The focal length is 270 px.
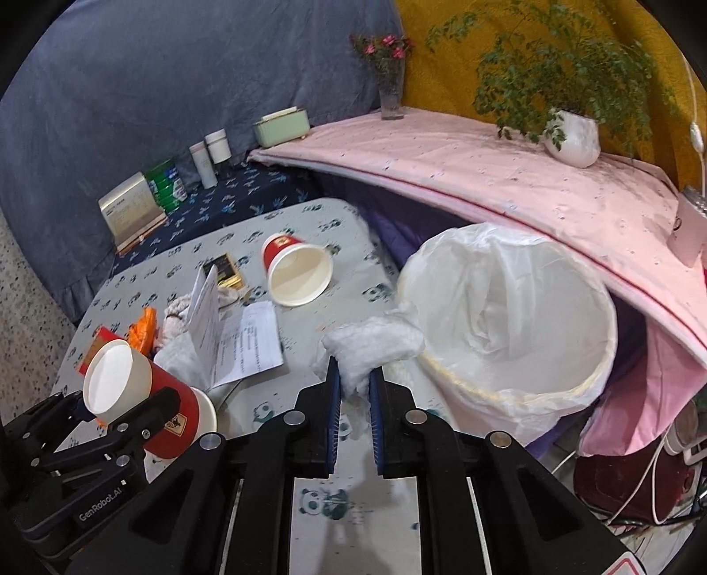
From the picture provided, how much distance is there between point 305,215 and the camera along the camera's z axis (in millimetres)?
465

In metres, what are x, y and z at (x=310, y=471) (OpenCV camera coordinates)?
(-0.012, 0.046, 0.062)

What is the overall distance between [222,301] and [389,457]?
1.009 ft

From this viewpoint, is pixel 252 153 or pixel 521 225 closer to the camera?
pixel 521 225

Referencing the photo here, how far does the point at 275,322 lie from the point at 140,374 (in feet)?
0.563

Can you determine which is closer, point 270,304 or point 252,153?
point 270,304

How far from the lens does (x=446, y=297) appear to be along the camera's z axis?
0.371 metres

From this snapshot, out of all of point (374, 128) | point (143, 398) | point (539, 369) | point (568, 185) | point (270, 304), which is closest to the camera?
point (143, 398)

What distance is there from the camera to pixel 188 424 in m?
0.143

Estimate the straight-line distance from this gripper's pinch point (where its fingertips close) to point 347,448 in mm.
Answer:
92

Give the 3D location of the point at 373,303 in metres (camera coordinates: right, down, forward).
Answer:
(0.018, 0.006, 0.281)

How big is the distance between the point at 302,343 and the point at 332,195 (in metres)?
0.716

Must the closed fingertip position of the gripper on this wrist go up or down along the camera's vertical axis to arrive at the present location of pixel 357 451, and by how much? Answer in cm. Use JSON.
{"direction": "down", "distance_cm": 7.6}

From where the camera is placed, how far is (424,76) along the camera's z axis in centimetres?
84.2

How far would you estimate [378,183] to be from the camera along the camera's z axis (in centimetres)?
48.0

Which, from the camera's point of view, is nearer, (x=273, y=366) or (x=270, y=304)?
(x=273, y=366)

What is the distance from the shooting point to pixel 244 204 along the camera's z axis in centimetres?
71.3

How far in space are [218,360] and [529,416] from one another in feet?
0.940

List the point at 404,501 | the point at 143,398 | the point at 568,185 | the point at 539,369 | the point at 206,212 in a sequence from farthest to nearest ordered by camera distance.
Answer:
the point at 206,212 → the point at 568,185 → the point at 539,369 → the point at 404,501 → the point at 143,398

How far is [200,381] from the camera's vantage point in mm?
222

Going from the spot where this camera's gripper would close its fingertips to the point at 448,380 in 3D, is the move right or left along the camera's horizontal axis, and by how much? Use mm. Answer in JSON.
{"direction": "right", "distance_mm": 71}

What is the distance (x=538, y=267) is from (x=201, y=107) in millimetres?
1121

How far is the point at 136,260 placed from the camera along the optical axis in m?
0.583

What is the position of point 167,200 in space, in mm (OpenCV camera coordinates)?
(-678, -352, 773)

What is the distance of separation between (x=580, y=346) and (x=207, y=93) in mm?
1227

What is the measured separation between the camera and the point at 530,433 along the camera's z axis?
182 millimetres

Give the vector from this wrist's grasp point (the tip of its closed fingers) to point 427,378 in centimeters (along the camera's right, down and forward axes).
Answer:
(5.8, 3.0, 8.3)
